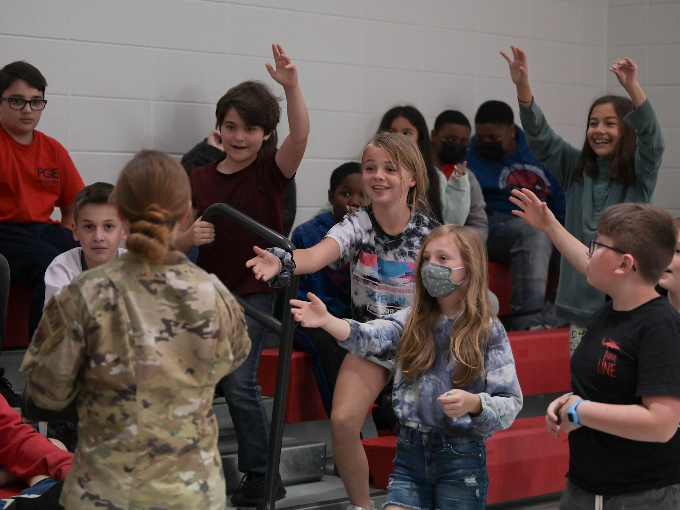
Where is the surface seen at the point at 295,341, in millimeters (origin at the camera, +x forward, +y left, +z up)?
(7156, 192, -373)

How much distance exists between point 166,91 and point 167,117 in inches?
5.1

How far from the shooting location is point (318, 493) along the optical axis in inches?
247

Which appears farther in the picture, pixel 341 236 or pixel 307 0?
pixel 307 0

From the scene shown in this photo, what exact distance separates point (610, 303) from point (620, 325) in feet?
0.82

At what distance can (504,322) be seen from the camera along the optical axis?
938 centimetres

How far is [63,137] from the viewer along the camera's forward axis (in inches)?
309

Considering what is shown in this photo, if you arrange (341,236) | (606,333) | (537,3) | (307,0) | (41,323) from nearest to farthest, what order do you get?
1. (41,323)
2. (606,333)
3. (341,236)
4. (307,0)
5. (537,3)

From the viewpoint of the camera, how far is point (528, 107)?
686 centimetres

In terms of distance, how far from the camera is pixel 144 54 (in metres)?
8.18

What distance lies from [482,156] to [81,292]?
6940 millimetres

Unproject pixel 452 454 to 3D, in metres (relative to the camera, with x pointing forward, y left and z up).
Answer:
(4.70, -0.32, -0.56)

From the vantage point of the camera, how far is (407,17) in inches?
394

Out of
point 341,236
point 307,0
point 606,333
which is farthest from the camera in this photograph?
point 307,0

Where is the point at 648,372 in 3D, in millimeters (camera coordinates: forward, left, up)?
(3736, -691, -263)

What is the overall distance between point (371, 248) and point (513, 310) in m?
3.70

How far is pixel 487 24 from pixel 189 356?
7.69 metres

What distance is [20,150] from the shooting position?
7.14m

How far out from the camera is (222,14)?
862 cm

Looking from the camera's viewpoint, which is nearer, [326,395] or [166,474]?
[166,474]

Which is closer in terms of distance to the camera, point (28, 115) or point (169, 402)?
point (169, 402)

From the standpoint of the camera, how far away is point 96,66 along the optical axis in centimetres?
792

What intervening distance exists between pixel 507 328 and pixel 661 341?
5524 mm
